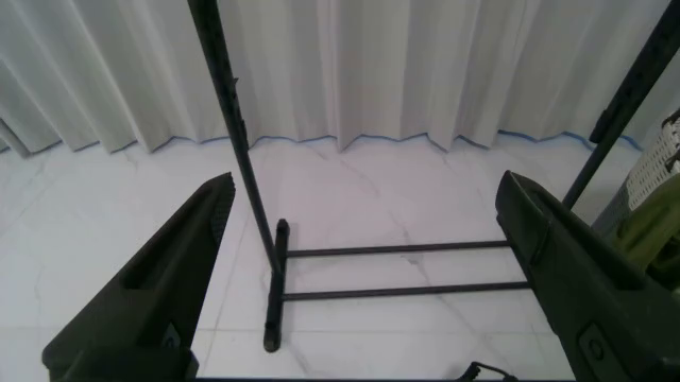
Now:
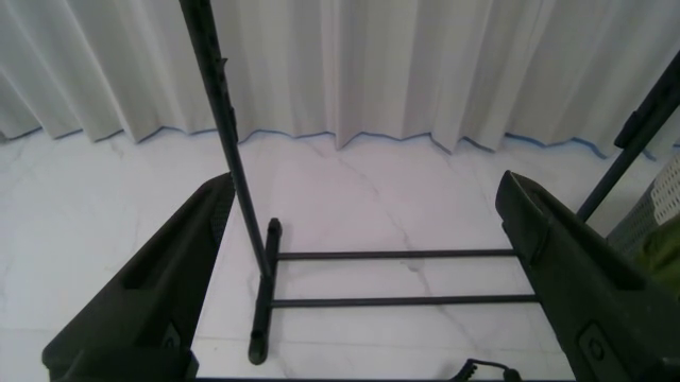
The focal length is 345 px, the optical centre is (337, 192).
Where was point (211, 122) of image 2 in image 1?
[221, 132]
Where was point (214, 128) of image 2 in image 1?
[222, 137]
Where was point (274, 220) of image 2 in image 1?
[282, 220]
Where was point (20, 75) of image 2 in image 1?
[42, 94]
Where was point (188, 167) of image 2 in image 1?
[199, 173]
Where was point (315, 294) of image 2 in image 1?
[322, 287]
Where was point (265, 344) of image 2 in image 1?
[278, 334]
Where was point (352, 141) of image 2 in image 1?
[353, 143]
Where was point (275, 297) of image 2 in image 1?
[286, 291]
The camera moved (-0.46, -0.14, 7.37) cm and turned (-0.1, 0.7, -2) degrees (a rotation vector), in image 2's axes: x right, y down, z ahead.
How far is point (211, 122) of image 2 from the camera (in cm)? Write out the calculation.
Match in image 1: (221, 132)
Lens distortion: small
Corrected for the turn = (221, 132) rotated by (0.1, -0.7, 2) degrees = (218, 127)
Shift in x = 218 - 211 = 7 px, too small to triangulate
Depth by eye: about 133.6 cm
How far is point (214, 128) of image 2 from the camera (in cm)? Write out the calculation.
Match in image 1: (222, 137)
Lens distortion: small
Corrected for the turn = (222, 137) rotated by (0.1, -0.7, 2) degrees = (219, 132)
Shift in x = 219 - 214 = 5 px, too small to triangulate
Depth by eye: about 135.3 cm
